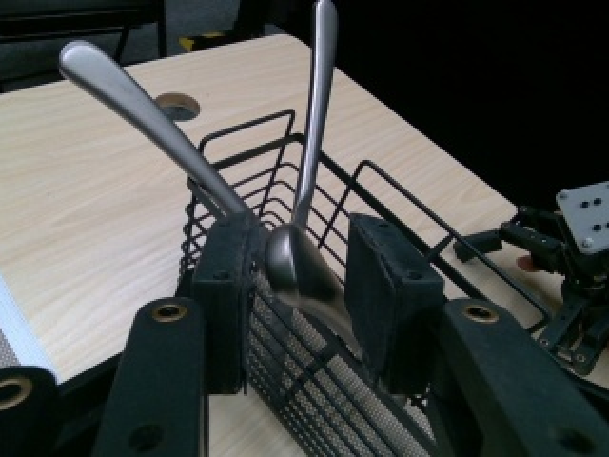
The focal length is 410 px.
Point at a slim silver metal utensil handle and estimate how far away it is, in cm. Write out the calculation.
Pixel: (94, 71)
Opposite edges: (65, 48), (234, 190)
Apparent size = sqrt((234 - 65)^2 + (190 - 48)^2) = 221 px
Real size ≈ 9.3 cm
Depth = focal length * real size / apparent size = 410 * 9.3 / 221 = 17.3 cm
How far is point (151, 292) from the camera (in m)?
0.300
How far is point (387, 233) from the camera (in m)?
0.094
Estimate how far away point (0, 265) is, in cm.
28.7
